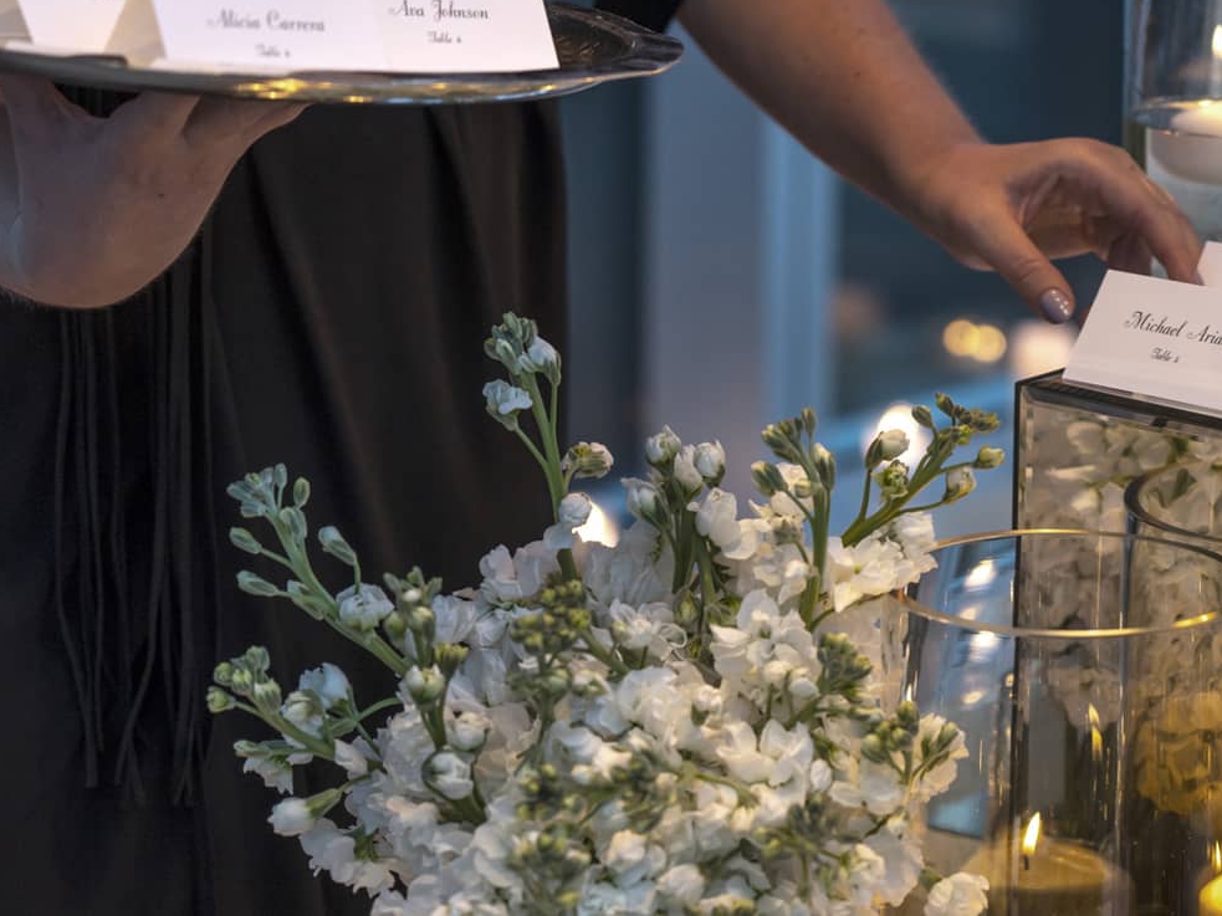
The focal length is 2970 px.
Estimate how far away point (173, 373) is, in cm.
140.6
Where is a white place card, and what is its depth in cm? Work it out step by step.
Location: (248, 21)
Edges: (121, 18), (376, 25)
Apparent size = √((376 - 121)² + (25 - 18)²) = 255 px
Physical size ≈ 8.8 cm
Distance from the camera = focal length · physical size / apparent size = 2970 · 8.8 / 255 = 102.5 cm
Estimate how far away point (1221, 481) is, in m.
1.184
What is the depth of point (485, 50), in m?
1.076
